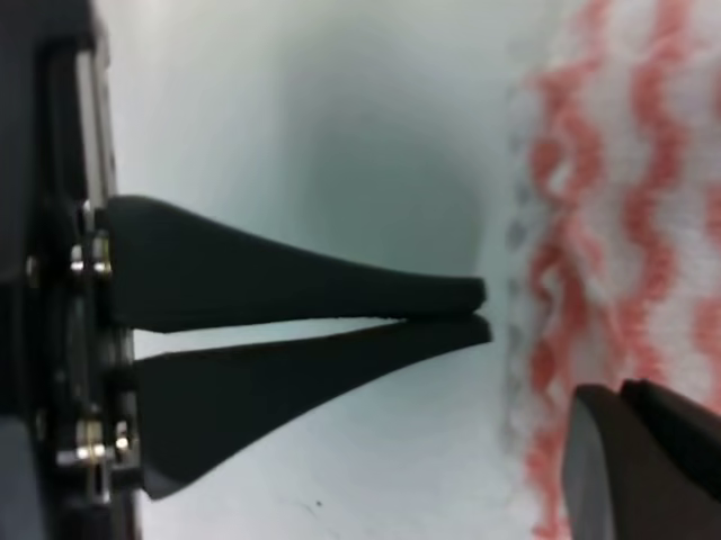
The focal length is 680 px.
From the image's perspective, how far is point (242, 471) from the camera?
19.3 cm

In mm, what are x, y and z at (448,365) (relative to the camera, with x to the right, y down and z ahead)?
(24, 18, 162)

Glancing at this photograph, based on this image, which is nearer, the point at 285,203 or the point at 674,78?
the point at 674,78

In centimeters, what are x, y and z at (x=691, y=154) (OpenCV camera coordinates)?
(6.6, -2.6, 13.2)

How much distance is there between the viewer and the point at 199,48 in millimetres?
170

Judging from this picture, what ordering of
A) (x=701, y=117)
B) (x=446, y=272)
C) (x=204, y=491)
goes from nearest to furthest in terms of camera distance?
(x=701, y=117)
(x=446, y=272)
(x=204, y=491)

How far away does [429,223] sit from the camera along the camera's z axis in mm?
157

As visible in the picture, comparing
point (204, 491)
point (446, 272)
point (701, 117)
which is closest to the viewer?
point (701, 117)

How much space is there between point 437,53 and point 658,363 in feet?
0.262

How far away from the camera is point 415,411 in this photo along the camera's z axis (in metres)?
0.168

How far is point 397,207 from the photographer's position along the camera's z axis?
15.9 cm

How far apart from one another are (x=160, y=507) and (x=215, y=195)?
3.86 inches

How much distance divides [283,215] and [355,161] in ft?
0.078

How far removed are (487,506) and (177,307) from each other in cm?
10.1

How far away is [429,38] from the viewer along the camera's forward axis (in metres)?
0.148

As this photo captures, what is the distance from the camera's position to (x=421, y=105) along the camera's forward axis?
0.497ft

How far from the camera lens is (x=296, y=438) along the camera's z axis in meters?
0.183

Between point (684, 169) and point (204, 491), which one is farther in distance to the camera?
point (204, 491)

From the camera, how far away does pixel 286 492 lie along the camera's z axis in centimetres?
18.8

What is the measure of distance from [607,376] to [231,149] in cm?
10.3

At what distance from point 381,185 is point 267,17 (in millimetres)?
48

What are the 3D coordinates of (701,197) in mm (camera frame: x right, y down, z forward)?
(68, -18, 133)

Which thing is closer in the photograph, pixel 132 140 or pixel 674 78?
pixel 674 78
